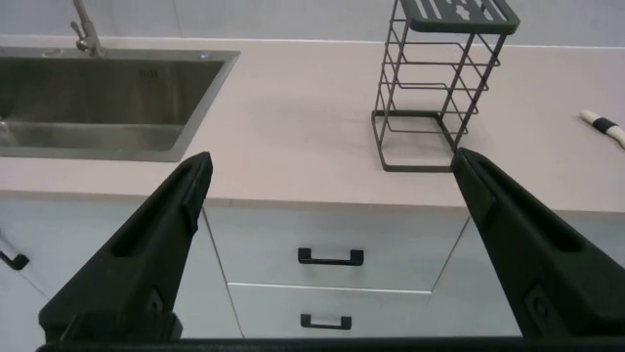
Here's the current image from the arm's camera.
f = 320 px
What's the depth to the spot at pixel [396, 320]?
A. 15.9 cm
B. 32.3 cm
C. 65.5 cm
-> C.
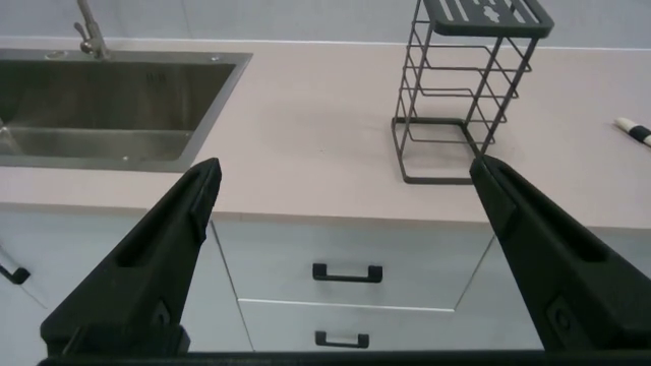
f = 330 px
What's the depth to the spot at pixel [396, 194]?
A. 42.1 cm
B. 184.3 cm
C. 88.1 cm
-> A.
